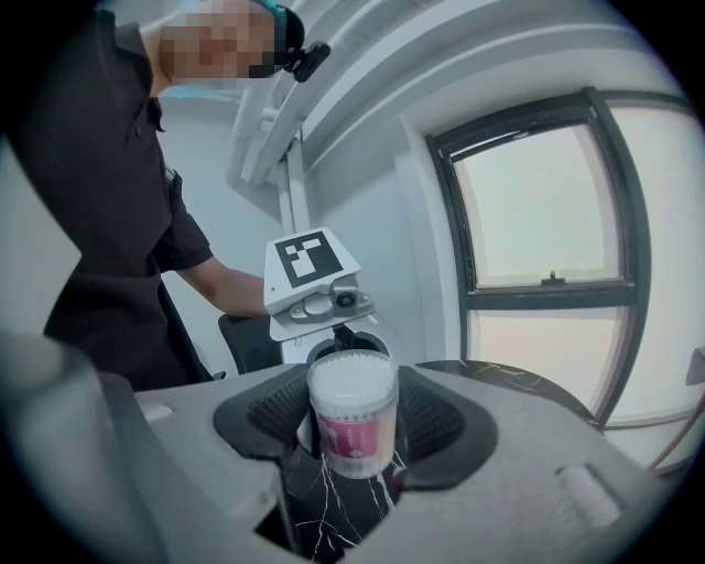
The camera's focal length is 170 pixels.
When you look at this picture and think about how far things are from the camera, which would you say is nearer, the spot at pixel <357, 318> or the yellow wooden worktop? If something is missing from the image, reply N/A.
N/A
Compute the depth of the cotton swab container in camera coordinates. No need to be exact. Say it as you would aloud. If something is missing from the image, reply N/A.
Seventy millimetres
